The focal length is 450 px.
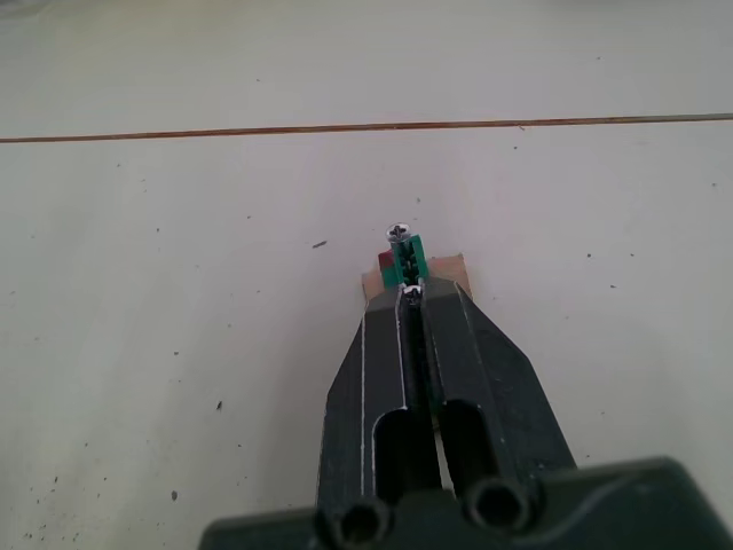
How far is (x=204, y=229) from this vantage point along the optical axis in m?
0.15

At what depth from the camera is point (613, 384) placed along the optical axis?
0.11 m

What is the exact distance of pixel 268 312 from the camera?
12.8 cm

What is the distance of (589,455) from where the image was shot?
9.8 centimetres

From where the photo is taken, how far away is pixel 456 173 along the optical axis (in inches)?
6.25

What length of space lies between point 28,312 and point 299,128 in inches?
4.47

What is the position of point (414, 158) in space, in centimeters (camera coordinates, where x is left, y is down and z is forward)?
(-1.7, -4.3, 16.5)

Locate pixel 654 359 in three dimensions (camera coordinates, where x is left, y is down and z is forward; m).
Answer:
(-0.072, 0.021, 0.111)

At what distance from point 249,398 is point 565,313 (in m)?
0.09

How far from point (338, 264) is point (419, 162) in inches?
2.14

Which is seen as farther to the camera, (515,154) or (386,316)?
(515,154)

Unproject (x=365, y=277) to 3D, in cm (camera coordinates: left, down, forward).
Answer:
(0.1, 0.1, 13.0)

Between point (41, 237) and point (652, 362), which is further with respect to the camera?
point (41, 237)

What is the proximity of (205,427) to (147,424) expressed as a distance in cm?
1.5

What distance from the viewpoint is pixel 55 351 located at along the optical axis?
0.12 meters

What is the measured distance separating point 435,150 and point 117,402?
0.432ft

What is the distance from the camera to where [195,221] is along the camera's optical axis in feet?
0.50

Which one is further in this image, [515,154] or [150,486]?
[515,154]

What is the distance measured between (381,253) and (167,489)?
3.19 inches

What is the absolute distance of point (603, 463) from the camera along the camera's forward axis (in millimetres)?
97

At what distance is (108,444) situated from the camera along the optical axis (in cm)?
10.8
